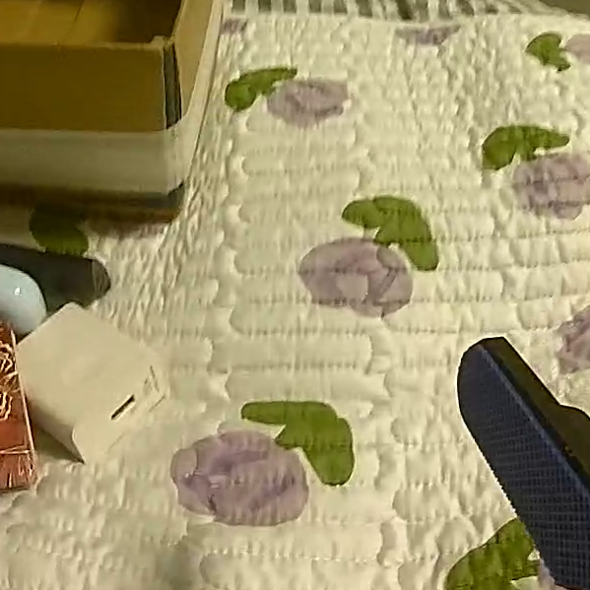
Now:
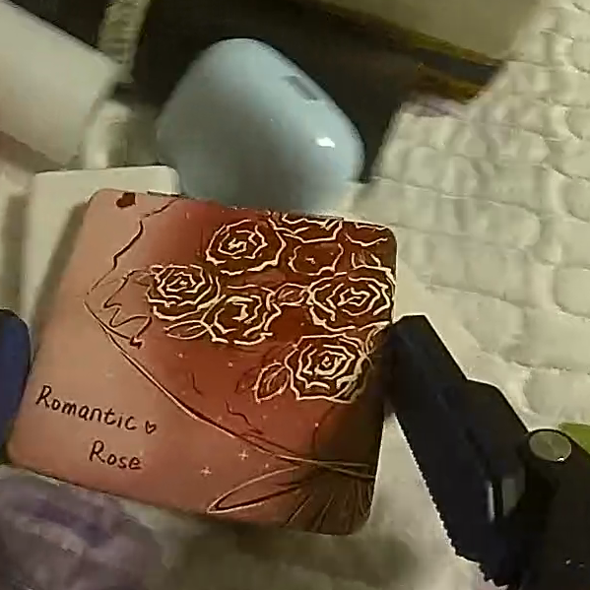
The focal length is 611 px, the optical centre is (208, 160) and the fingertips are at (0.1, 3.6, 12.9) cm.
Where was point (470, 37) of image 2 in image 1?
[139, 186]
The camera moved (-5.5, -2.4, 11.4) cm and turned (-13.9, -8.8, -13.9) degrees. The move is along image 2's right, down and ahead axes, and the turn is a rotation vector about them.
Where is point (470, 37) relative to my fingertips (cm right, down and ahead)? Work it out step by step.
In image 1: (139, 186)
Lens distortion: too large to triangulate
Depth by eye ~ 15.3 cm
Right of the camera ~ 7.1 cm
Down from the camera ~ -3.3 cm
From the fingertips = (right, down, depth) - fingertips = (7.1, -3.3, 15.3) - (0.1, 3.6, 12.9) = (7.0, -6.9, 2.4) cm
Would closing now pinch that exact spot? no
